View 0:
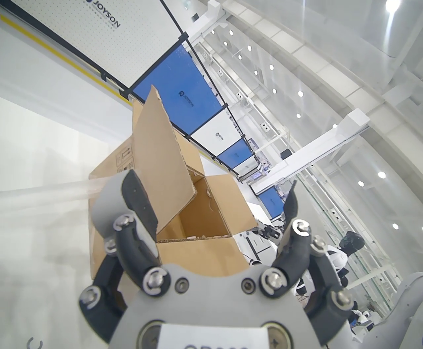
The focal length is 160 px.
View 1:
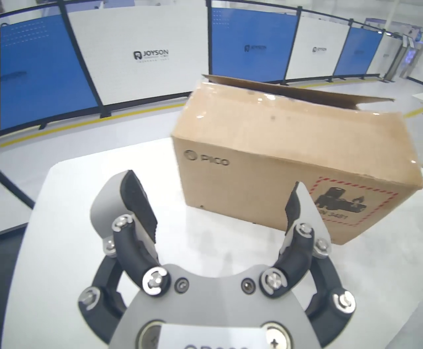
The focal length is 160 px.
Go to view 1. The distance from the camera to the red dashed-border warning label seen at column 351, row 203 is 0.20 m.
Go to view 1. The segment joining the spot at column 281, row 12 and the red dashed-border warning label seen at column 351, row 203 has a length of 2.96 m.
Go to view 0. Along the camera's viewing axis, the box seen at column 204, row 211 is 0.53 m out.
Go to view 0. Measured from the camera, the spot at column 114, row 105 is 1.81 m away.
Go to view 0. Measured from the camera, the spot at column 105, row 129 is 1.49 m away.
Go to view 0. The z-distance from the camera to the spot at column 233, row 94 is 6.96 m.
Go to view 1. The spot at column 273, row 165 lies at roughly 0.19 m from the camera.
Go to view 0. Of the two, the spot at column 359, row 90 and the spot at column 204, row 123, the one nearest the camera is the spot at column 204, row 123.
